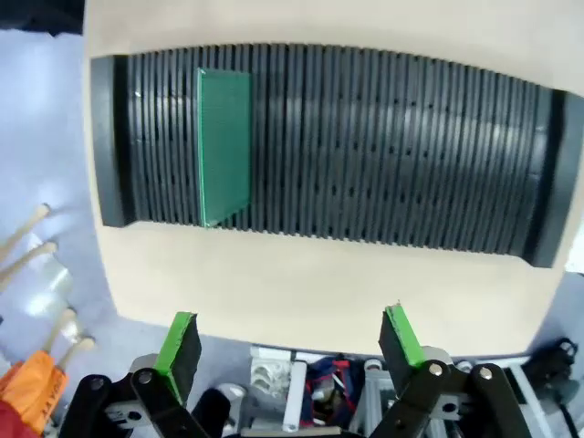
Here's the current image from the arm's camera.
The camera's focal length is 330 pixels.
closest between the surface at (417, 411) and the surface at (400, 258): surface at (417, 411)
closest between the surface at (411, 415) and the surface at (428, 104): surface at (411, 415)
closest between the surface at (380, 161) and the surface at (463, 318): surface at (380, 161)
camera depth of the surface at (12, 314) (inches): 62.2
